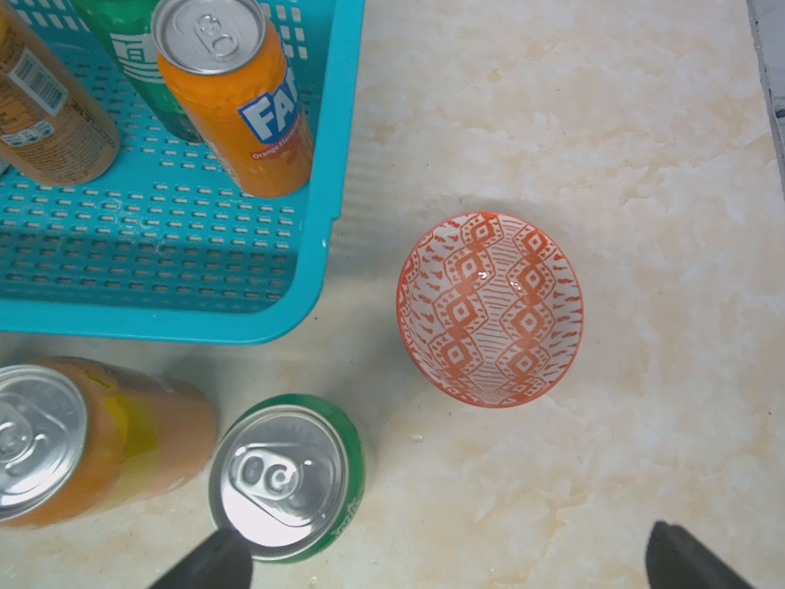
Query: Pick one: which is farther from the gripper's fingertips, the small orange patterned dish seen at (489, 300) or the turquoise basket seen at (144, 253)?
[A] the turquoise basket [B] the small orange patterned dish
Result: A
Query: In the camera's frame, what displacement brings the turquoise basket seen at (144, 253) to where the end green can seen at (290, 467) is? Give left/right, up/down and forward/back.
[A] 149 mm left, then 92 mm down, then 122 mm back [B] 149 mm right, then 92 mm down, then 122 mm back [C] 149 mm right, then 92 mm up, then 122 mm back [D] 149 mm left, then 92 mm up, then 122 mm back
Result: B
